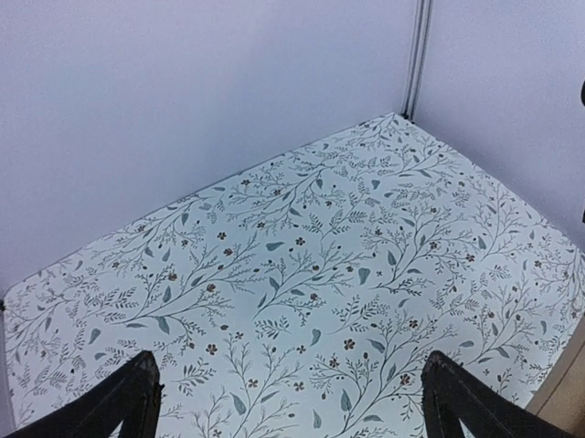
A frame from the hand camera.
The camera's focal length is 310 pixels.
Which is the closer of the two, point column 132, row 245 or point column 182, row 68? Point column 182, row 68.
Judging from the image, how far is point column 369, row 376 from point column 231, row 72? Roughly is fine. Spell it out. Five hundred forty-six millimetres.
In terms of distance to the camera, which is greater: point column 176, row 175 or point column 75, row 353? Point column 176, row 175.
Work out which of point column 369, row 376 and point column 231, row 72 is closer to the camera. Point column 369, row 376.
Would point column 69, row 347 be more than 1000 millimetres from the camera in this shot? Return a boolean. False
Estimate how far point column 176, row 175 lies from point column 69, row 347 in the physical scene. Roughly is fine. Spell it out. Three hundred eighty-six millimetres.
